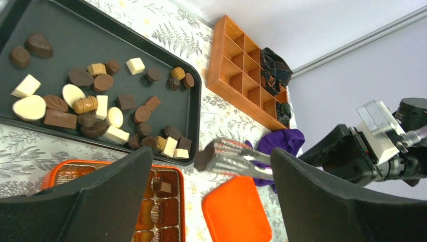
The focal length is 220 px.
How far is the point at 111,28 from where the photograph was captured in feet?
1.33

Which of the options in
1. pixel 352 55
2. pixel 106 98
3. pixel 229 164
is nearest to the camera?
pixel 229 164

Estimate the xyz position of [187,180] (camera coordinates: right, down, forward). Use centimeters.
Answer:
(-5.5, 11.4, 43.4)

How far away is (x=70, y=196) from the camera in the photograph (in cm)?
6.6

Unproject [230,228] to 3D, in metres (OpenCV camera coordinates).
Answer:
(0.034, 0.228, 0.467)

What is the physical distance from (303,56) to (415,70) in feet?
1.21

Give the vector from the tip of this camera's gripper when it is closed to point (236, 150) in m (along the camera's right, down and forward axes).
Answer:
(0.029, 0.015, 0.120)

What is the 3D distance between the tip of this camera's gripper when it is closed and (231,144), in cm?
12.2

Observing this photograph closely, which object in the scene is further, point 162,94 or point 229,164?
point 162,94

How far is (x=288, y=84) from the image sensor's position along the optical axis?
1036 millimetres

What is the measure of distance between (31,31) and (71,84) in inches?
3.82

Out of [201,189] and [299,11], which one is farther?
[299,11]

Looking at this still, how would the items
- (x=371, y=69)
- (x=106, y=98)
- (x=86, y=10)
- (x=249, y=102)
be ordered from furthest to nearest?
(x=371, y=69) → (x=249, y=102) → (x=86, y=10) → (x=106, y=98)

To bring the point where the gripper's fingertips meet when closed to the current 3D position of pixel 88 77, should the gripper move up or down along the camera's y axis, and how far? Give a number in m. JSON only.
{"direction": "up", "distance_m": 0.092}

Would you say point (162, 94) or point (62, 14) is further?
point (162, 94)

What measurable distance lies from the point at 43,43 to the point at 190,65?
276mm

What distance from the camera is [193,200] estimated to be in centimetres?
43.0

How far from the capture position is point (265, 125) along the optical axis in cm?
70.6

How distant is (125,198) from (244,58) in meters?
0.62

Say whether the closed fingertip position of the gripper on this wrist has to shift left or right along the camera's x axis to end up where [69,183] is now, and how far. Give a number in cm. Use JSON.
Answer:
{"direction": "left", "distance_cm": 5.4}

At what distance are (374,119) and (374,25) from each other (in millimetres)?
742

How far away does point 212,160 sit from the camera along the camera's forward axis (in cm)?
26.0

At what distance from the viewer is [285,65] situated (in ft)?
2.48

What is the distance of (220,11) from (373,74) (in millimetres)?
613

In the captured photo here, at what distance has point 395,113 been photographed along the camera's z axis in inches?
12.22

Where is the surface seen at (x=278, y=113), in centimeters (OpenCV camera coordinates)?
(20.9, -3.2, 70.5)

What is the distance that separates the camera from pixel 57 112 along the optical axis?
292mm
